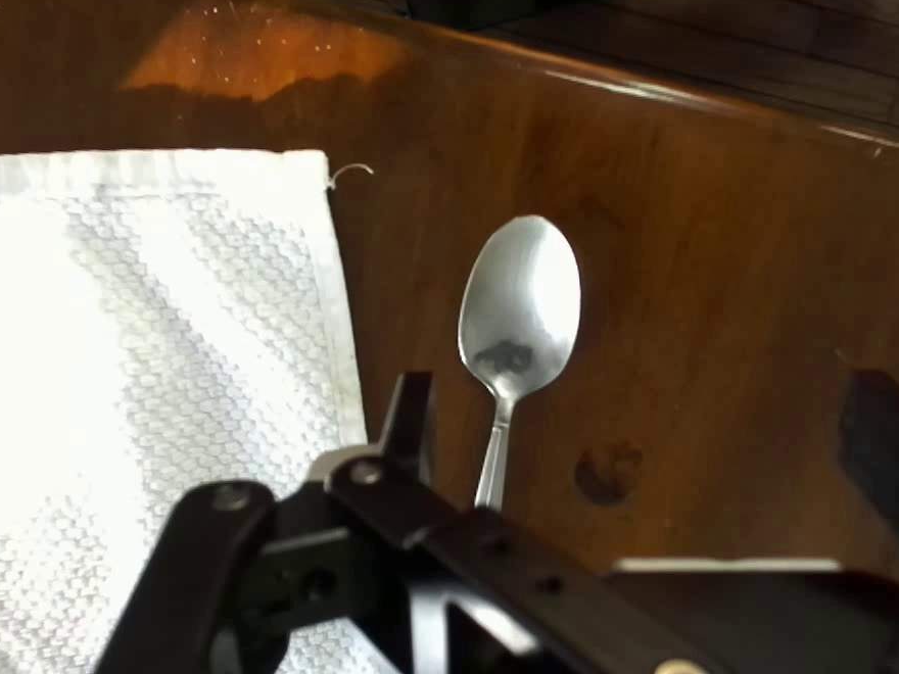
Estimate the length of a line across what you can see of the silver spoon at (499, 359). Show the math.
Physical size ~ 3.1 cm
Endpoints: (458, 351), (560, 372)
Size in the image = sqrt((560 - 458)**2 + (372 - 351)**2) = 104 px
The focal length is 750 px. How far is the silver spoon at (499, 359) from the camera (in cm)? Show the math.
Distance from the camera = focal length * physical size / size in the image = 750 * 3.1 / 104 = 22.4 cm
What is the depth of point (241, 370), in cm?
22.3
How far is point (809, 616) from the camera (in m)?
0.088
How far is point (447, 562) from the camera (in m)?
0.088
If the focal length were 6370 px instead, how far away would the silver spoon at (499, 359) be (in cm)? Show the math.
Distance from the camera = focal length * physical size / size in the image = 6370 * 3.1 / 104 = 189.9 cm
